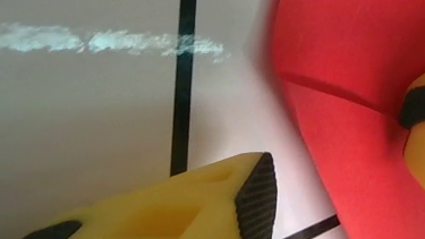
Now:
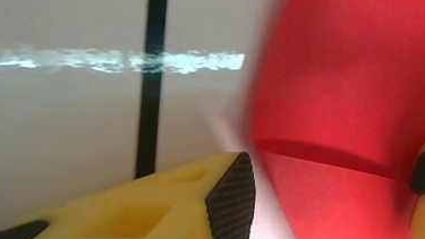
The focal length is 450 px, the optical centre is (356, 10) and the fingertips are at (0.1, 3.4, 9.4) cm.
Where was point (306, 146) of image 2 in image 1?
[316, 82]
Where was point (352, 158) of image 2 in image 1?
[354, 94]
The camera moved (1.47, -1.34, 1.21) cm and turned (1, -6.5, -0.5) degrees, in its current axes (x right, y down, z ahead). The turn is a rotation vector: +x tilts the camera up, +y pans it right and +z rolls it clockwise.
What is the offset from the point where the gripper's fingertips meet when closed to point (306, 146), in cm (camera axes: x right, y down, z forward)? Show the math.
Same point in image 1: (316, 82)
Lens distortion: small
Corrected for the turn = (316, 82) rotated by (-1, 6.5, 0.5) degrees = (366, 90)
Disparity in x = 366 - 306 = 60 px
Pixels from centre = 366 - 356 = 10 px
Depth = (focal length * move right - pixels from centre * move ahead) / disparity = (450 * 1.47 - 10 * 1.21) / 60 = (661.5 - 12.1) / 60 = 649.4 / 60 = 10.8 cm
Right of the camera = (x - centre x) * depth / focal length = (306 - 356) * 10.8 / 450 = -1.2 cm
Down from the camera = (y - centre y) * depth / focal length = (146 - 10) * 10.8 / 450 = 3.3 cm
From the fingertips = (right, down, depth) - fingertips = (-1.2, 3.3, 10.8) - (0.1, 3.4, 9.4) = (-1.3, -0.1, 1.4) cm
Between the fingers? maybe
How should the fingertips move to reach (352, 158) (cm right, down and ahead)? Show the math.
Same point in image 1: (354, 94)
Lens distortion: small
Corrected for the turn = (354, 94) rotated by (-1, 6.5, 0.5) degrees = (405, 103)
Disparity in y = 103 - 158 = -55 px
Pixels from centre = 103 - 10 = 93 px
Depth = (focal length * move down - pixels from centre * move ahead) / disparity = (450 * (-1.34) - 93 * 1.21) / (-55) = (-603 - 112.53) / (-55) = -715.53 / (-55) = 13.0 cm
Right of the camera = (x - centre x) * depth / focal length = (352 - 356) * 13.0 / 450 = -0.1 cm
Down from the camera = (y - centre y) * depth / focal length = (158 - 10) * 13.0 / 450 = 4.3 cm
From the fingertips = (right, down, depth) - fingertips = (-0.1, 4.3, 13.0) - (0.1, 3.4, 9.4) = (-0.2, 0.9, 3.6) cm
Between the fingers? no
